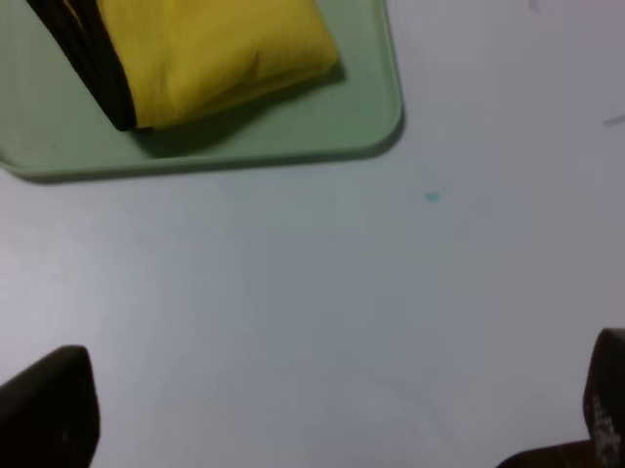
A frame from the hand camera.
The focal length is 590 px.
1. What offset, measured in the gripper's frame, separates the fingertips from the towel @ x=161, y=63? Report lengths in metres.
0.090 m to the left, 0.035 m up and 0.245 m forward.
2. From fingertips to the tray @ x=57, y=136, what's the distance? Report lengths in metres.
Around 0.305 m to the tray.
3. How far back from the lens is the black edging? Report lengths in metres.
Estimated at 0.336 m.
